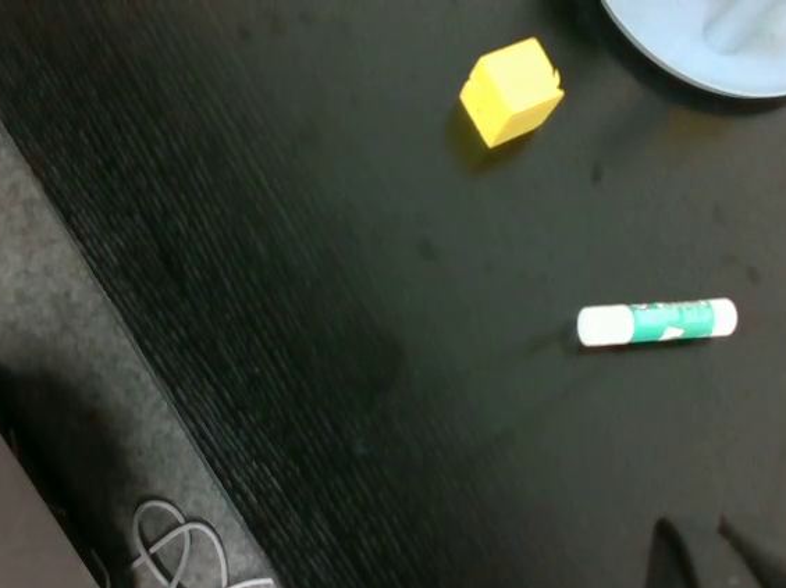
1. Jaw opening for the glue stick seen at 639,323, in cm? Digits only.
2.0
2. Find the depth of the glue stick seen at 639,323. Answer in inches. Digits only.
17.5
